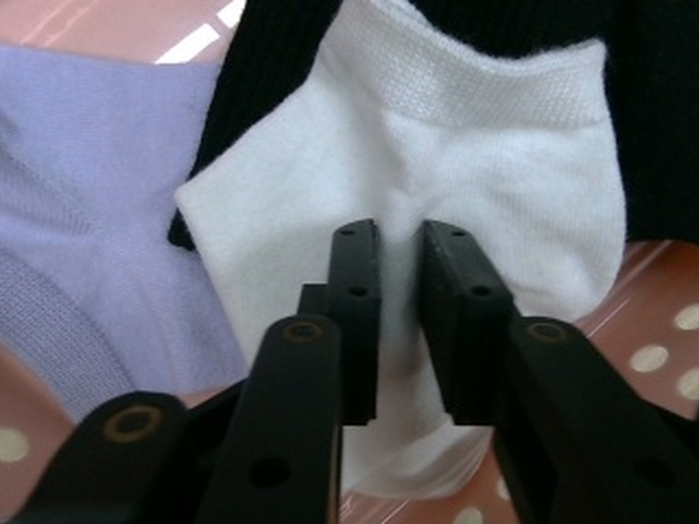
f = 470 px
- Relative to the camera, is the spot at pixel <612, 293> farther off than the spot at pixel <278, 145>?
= Yes
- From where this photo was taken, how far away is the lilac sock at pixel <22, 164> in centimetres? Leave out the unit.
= 11.2
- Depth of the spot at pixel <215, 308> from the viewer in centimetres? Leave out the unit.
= 12.1
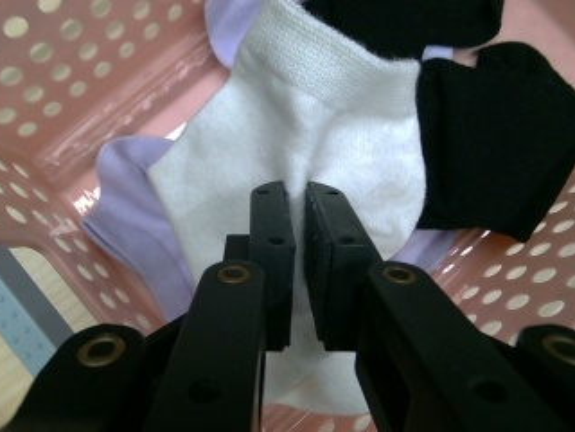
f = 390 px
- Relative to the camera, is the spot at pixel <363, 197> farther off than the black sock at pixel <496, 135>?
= No
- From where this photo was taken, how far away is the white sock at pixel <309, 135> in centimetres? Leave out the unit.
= 12.1
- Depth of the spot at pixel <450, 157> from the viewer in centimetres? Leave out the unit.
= 18.4
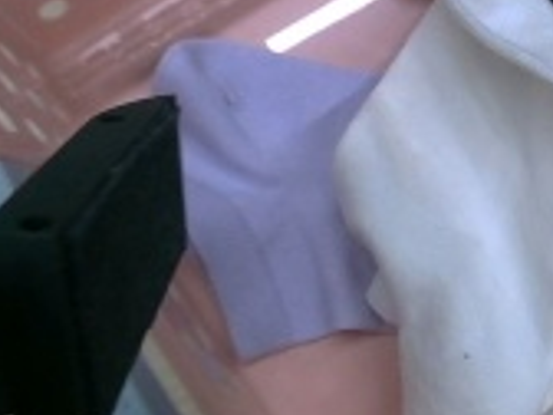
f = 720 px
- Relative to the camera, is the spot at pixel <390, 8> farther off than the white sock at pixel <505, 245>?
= Yes
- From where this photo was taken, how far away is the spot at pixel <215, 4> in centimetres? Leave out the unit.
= 23.3
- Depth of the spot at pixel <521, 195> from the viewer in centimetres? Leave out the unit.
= 18.3
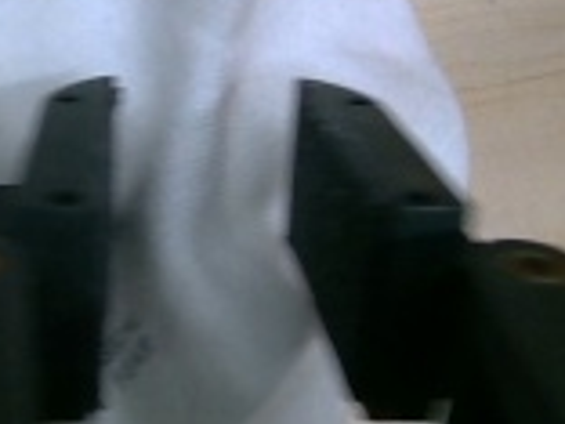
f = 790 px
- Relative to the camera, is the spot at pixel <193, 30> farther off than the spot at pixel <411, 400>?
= Yes
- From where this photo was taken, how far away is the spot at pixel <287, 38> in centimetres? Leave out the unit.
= 11.5
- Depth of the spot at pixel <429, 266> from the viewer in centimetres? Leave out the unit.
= 8.0
